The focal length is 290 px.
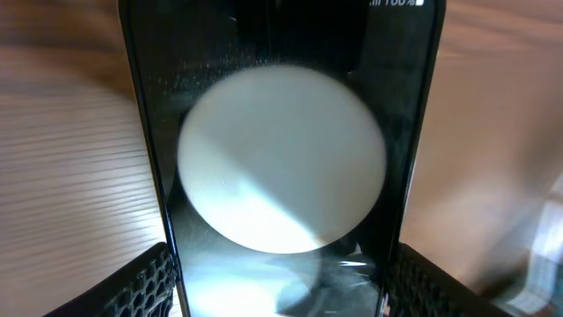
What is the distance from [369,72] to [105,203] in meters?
0.14

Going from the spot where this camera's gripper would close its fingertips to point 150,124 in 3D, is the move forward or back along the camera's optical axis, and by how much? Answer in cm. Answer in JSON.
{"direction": "back", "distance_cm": 1.7}

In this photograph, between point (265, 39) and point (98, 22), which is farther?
point (98, 22)

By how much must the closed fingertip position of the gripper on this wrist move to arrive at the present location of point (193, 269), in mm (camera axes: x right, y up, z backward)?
(-30, -3, -1)

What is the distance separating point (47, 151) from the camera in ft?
0.41

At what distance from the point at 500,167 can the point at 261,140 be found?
1.302ft

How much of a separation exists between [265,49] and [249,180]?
36mm

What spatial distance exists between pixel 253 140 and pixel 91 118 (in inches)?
3.76

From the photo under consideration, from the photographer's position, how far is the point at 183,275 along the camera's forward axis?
9.7cm

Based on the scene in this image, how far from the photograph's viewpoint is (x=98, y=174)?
5.52 inches

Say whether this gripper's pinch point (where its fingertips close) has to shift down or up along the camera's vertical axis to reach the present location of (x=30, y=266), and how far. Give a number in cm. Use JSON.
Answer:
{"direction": "down", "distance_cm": 1.9}

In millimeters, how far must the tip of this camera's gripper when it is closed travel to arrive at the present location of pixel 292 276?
7

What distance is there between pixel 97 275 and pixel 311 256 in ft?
0.44

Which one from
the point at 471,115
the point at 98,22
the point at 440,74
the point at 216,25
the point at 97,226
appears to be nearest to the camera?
the point at 216,25

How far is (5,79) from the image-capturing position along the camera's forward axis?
4.36 inches

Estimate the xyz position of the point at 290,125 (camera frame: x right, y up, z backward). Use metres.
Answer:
(0.002, 0.009, -0.078)

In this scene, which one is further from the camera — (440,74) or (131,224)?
(440,74)

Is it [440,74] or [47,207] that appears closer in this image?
[47,207]

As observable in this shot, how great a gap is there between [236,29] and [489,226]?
47.2cm

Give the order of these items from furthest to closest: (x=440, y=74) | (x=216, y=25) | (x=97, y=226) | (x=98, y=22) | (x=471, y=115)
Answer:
(x=471, y=115) > (x=440, y=74) > (x=97, y=226) > (x=98, y=22) > (x=216, y=25)

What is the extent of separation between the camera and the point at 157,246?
88 millimetres

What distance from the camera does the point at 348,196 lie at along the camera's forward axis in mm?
86

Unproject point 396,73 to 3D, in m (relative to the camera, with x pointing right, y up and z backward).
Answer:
(0.029, 0.022, -0.074)

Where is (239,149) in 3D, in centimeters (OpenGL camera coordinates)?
(-1.2, 0.3, -8.0)

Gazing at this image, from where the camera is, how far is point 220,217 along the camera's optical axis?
0.288ft

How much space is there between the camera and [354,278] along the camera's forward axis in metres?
0.10

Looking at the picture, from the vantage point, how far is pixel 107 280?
0.07 m
